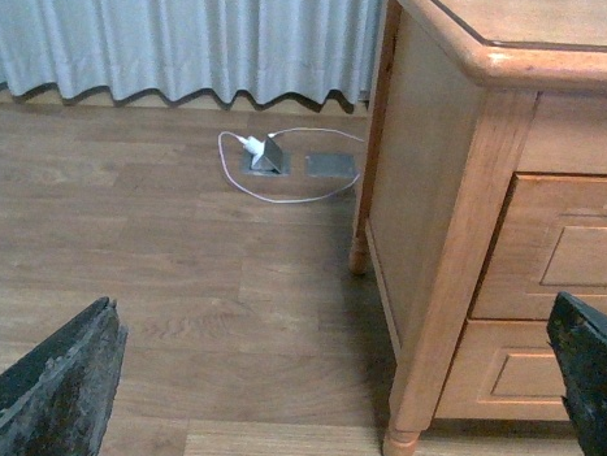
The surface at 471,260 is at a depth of 43.6 cm.
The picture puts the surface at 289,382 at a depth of 74.4 cm.
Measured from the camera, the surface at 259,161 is 123.8 cm away.
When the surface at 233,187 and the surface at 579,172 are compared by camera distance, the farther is the surface at 233,187.
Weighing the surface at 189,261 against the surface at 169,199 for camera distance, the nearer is the surface at 189,261.
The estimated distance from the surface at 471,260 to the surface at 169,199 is 79.4 cm.
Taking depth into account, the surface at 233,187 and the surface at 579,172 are 84.8 cm apart.
